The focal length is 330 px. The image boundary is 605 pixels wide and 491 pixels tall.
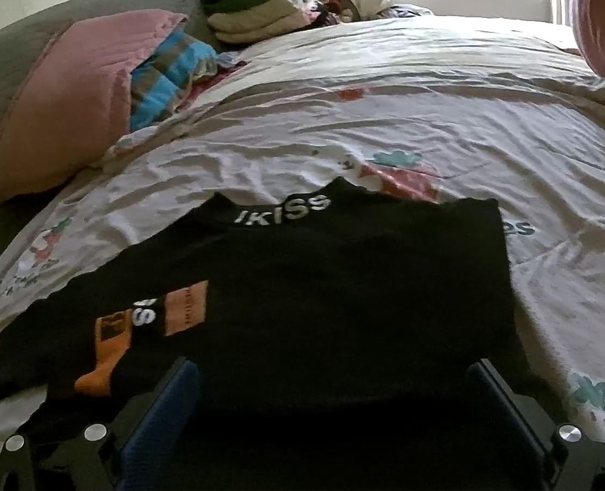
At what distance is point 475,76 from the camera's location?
46.8 cm

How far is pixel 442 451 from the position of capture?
0.439 ft

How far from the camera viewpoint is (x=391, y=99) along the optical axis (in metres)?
0.458

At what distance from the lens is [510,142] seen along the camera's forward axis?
316mm

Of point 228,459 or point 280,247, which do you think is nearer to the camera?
point 228,459

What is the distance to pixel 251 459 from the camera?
15.6 cm

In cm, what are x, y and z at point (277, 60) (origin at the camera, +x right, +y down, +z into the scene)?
(-9.4, -60.2, 95.9)

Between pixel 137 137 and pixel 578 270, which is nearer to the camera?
pixel 578 270

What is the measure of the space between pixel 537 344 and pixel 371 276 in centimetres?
12.2

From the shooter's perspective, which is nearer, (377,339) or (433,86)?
(377,339)

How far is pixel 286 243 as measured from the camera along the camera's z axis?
0.925ft

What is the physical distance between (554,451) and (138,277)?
1.135ft

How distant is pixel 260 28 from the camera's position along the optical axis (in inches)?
56.77

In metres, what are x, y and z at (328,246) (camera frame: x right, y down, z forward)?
(0.021, 0.001, 0.266)

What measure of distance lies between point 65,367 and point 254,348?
7.65 inches

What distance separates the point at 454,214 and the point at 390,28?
3.746ft

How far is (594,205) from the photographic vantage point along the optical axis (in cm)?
21.6
